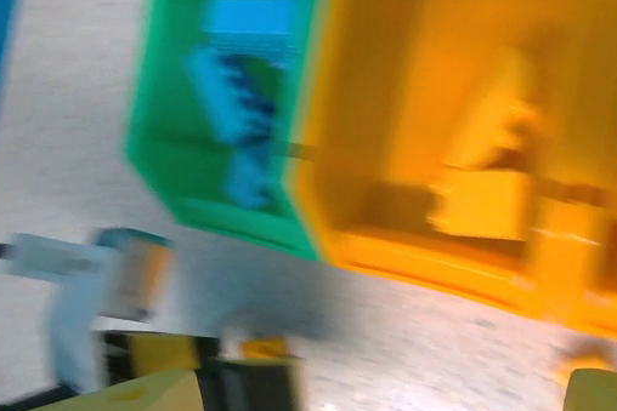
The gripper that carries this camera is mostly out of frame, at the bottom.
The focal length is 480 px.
Where does the yellow lego @ (485, 203) sit, left or right, with respect to the gripper? -> right
How far ahead, along the approach direction, is the yellow lego @ (485, 203) from the gripper fingers (centimeters)? Digits only. -> 13.7
